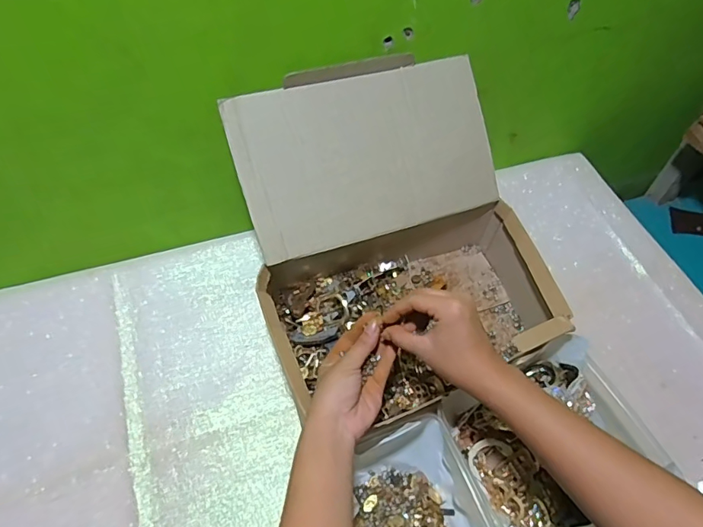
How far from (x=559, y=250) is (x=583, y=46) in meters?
0.295

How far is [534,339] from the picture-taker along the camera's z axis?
0.530 m

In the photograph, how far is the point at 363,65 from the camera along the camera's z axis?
566 millimetres

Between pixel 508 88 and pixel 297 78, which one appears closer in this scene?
pixel 297 78

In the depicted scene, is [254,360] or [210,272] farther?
[210,272]

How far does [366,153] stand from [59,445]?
477 mm

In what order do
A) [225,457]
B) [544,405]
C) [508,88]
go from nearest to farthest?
1. [544,405]
2. [225,457]
3. [508,88]

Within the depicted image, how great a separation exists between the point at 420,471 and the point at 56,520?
0.372 m

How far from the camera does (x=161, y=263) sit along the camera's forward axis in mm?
696

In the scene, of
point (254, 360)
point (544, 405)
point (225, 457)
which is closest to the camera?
point (544, 405)

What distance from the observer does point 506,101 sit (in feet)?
2.308

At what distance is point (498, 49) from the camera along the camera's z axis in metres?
0.625

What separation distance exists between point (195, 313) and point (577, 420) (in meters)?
0.484

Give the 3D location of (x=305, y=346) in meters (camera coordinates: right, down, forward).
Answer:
(-0.055, 0.101, 0.585)

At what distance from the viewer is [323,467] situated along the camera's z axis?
38.7 cm

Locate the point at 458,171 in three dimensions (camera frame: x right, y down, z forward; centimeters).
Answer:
(13.9, -11.9, 60.4)

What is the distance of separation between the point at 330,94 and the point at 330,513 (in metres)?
0.446

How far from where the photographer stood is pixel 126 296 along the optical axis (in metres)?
0.662

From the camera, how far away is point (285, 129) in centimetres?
55.7

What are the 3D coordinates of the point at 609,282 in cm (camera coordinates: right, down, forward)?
(38.4, 2.8, 67.5)

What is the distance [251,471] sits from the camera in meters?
0.526

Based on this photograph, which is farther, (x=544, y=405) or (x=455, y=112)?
(x=455, y=112)

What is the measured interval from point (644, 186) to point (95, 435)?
41.67 inches
